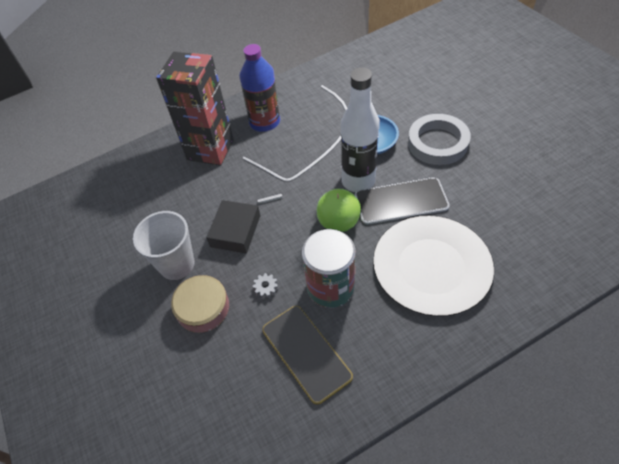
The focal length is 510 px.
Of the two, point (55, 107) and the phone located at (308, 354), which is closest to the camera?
phone located at (308, 354)
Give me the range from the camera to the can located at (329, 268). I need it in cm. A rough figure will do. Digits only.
69
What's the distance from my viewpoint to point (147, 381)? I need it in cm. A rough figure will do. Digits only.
73
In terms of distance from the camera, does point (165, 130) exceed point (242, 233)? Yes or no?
yes
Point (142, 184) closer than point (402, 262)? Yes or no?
no
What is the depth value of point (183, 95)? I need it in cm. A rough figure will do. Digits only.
83
